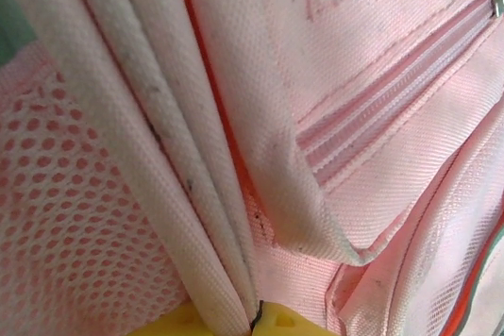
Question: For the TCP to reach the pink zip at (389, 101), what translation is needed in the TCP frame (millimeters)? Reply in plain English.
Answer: The fingertips will meet the pink zip at (389, 101) after a gripper-frame move of 57 millimeters right, 41 millimeters up and 68 millimeters forward.

